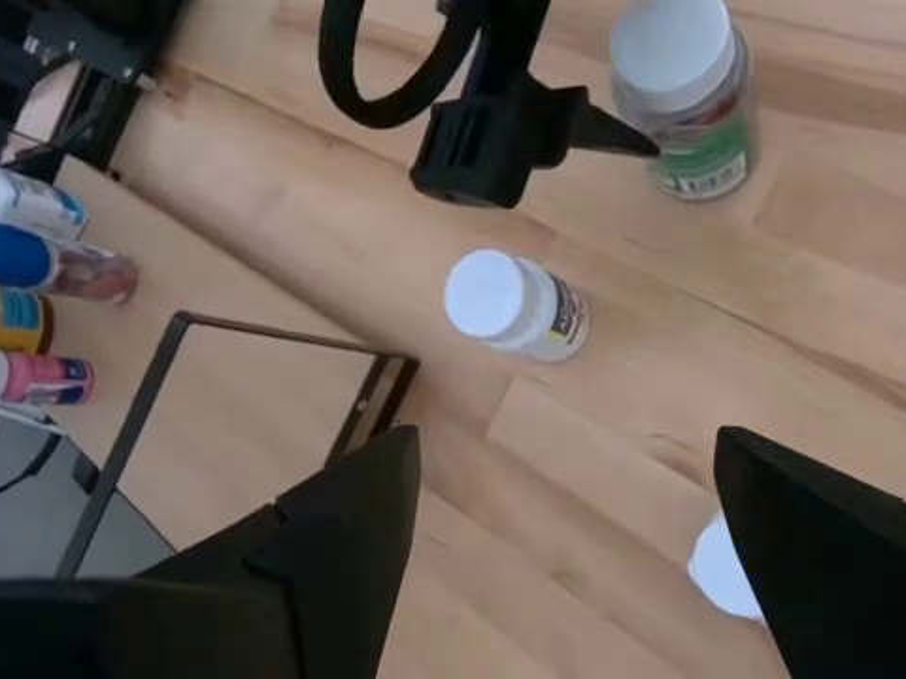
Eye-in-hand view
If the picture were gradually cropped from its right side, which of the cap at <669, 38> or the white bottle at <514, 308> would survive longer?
the white bottle

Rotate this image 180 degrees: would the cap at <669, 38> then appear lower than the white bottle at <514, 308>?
yes

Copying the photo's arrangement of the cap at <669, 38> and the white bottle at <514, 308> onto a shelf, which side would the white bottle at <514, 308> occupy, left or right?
left

